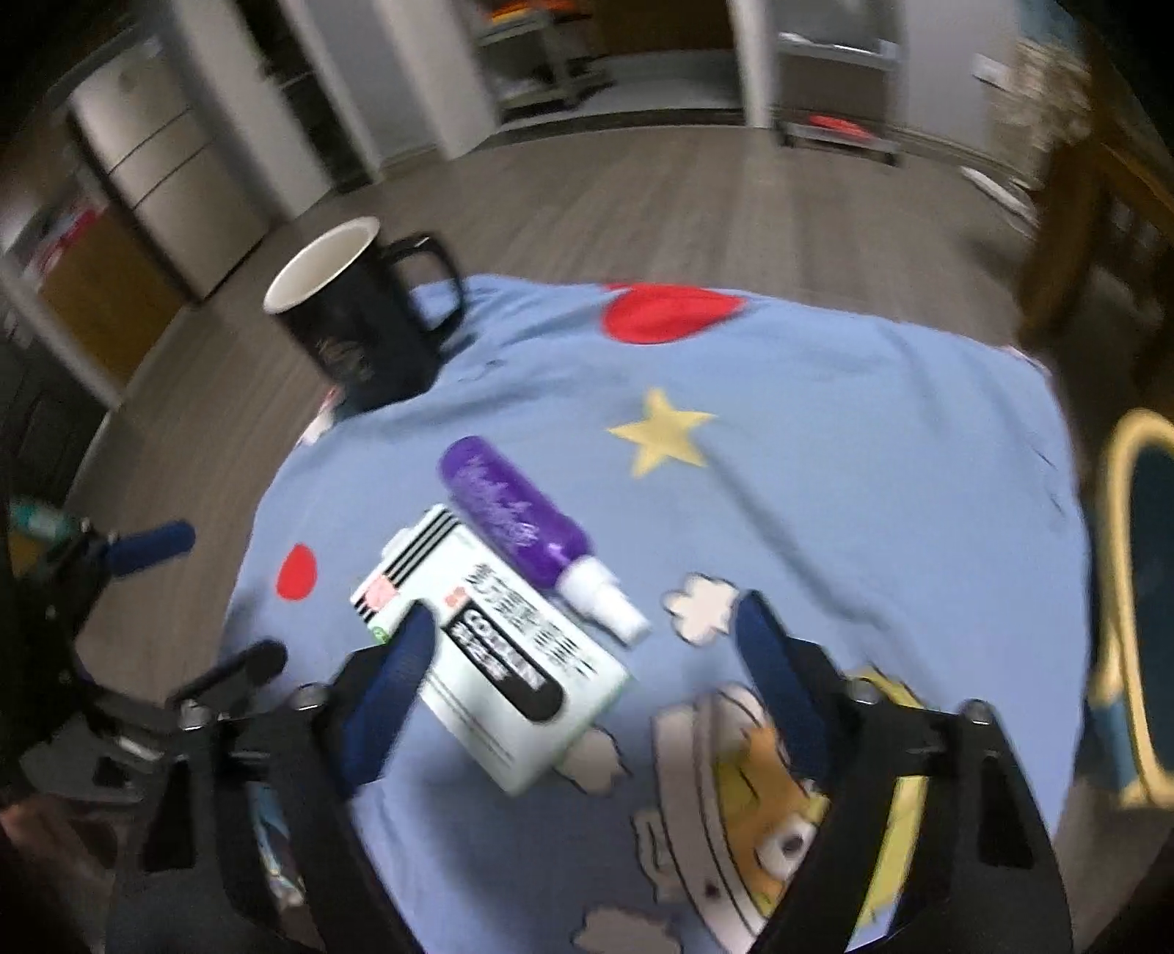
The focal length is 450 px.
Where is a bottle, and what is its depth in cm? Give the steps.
Location: (548, 548)
Opposite edges: (517, 569), (569, 518)
Size in the image = √((569 - 517)² + (569 - 518)²) = 73 px
True size ≈ 3.2 cm
Distance = focal length · true size / size in the image = 450 · 3.2 / 73 = 19.7 cm
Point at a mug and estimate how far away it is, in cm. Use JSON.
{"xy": [340, 296], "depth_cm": 20.3}
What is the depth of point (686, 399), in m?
0.233
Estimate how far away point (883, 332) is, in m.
0.225
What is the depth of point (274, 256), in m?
1.481
